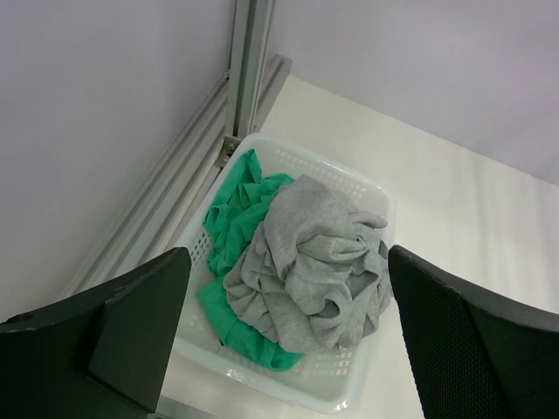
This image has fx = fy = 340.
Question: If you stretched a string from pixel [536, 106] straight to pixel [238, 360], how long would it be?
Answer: Roughly 29.8 in in a straight line.

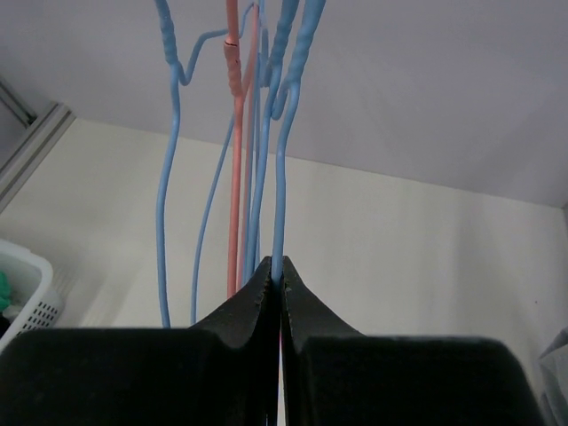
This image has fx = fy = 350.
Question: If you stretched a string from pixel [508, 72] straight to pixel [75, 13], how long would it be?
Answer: Roughly 24.3 in in a straight line.

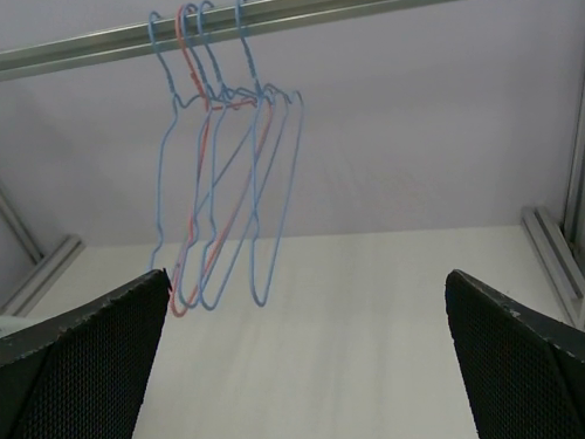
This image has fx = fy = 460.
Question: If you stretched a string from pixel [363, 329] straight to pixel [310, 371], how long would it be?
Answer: Roughly 4.4 in in a straight line.

